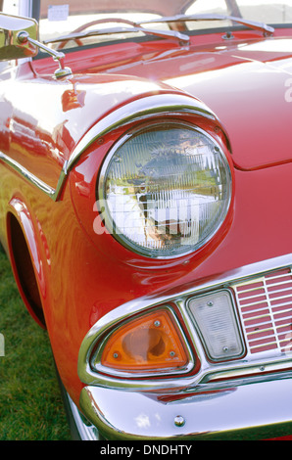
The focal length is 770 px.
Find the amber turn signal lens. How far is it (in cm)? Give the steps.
Position in the image: (146, 345)
Edges: (102, 353), (180, 338)
Apparent size = √((180 - 102)² + (353 - 338)²) = 79 px
True size ≈ 10.5 cm
Distance = focal length × true size / apparent size = 770 × 10.5 / 79 = 102.3 cm
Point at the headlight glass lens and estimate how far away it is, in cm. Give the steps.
Position in the image: (165, 190)
Edges: (125, 246), (205, 132)
Apparent size = √((205 - 125)² + (246 - 132)²) = 139 px
True size ≈ 17.7 cm
Distance = focal length × true size / apparent size = 770 × 17.7 / 139 = 98.1 cm
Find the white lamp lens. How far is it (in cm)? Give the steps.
Position in the image: (217, 325)
Edges: (206, 296), (229, 358)
Apparent size = √((229 - 206)² + (358 - 296)²) = 66 px
True size ≈ 8.7 cm
Distance = focal length × true size / apparent size = 770 × 8.7 / 66 = 101.5 cm
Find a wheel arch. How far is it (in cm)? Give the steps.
Position in the image: (26, 258)
Edges: (15, 198), (39, 325)
Apparent size = √((39 - 15)² + (325 - 198)²) = 129 px
True size ≈ 23.4 cm
Distance = focal length × true size / apparent size = 770 × 23.4 / 129 = 139.7 cm
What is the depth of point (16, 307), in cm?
183.6
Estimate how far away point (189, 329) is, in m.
1.00
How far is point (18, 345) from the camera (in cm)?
166.1
